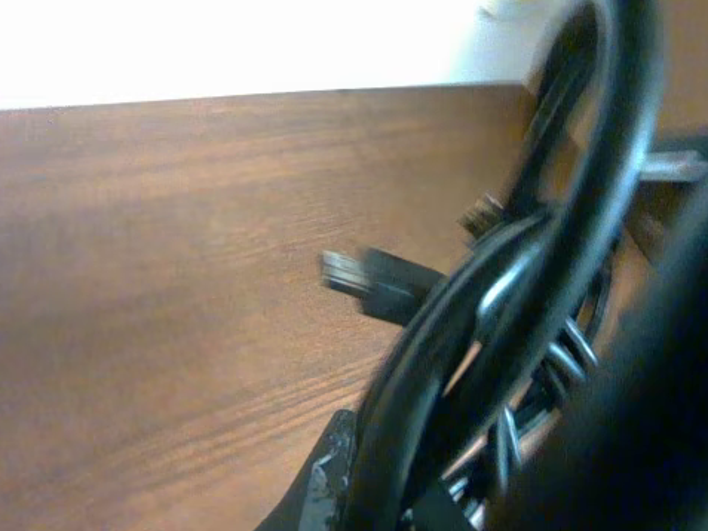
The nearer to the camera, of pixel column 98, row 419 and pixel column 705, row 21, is pixel column 98, row 419.
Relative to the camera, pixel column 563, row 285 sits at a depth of 69 millimetres.
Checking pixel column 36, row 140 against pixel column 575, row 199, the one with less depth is pixel column 575, row 199.
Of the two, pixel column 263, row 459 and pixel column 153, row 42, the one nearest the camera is pixel column 263, row 459.
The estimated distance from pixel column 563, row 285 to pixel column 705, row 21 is 870 millimetres.
